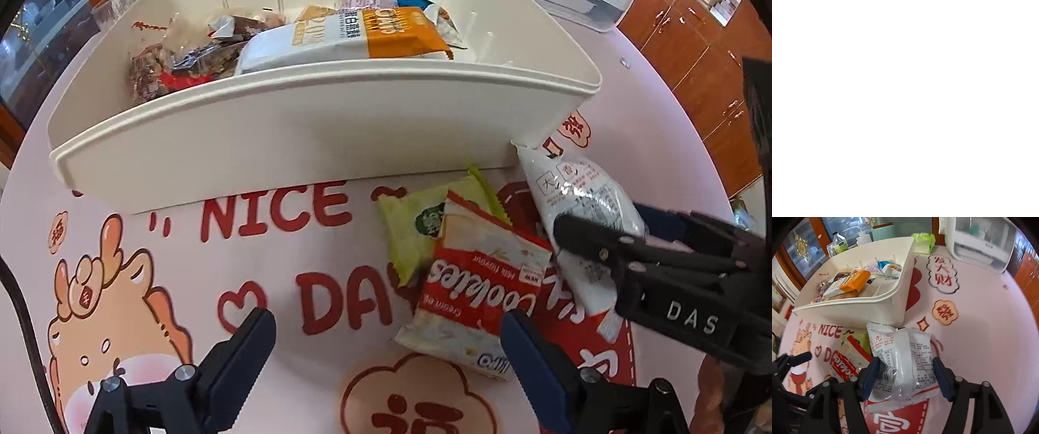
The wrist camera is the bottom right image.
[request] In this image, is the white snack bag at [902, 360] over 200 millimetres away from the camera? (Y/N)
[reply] N
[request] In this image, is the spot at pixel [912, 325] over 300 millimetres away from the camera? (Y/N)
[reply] N
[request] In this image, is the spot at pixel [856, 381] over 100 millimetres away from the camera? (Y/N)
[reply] N
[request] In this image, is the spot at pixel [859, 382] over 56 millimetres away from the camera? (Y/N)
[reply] Y
